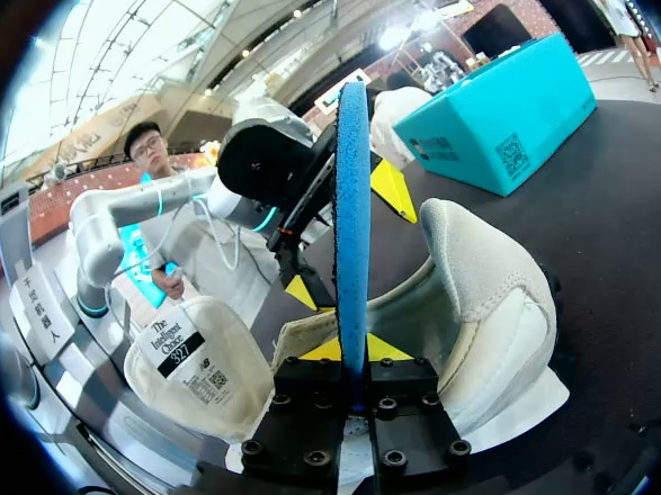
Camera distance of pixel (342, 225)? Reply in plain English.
Along the camera's viewing axis, pixel (342, 225) is 6.1 cm out.
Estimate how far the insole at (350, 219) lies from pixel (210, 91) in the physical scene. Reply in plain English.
Pixel (210, 91) and the insole at (350, 219) sit about 685.8 cm from each other.
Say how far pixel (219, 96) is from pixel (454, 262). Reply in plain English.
Going straight from pixel (219, 96) to pixel (454, 262) covers 711.1 cm.
